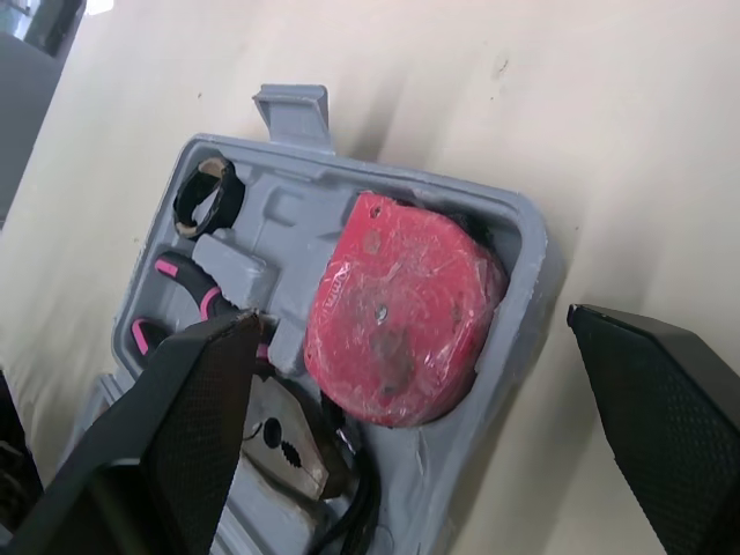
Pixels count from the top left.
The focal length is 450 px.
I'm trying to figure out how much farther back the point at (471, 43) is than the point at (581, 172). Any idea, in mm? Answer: 31 millimetres farther.
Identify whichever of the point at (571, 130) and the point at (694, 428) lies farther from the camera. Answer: The point at (571, 130) is the more distant one.
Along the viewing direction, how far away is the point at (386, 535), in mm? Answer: The point at (386, 535) sits about 123 millimetres away.
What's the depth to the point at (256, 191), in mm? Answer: The point at (256, 191) sits about 203 millimetres away.
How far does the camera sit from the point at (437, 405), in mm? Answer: Looks like 108 millimetres.
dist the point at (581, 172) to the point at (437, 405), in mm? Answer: It's about 67 millimetres.
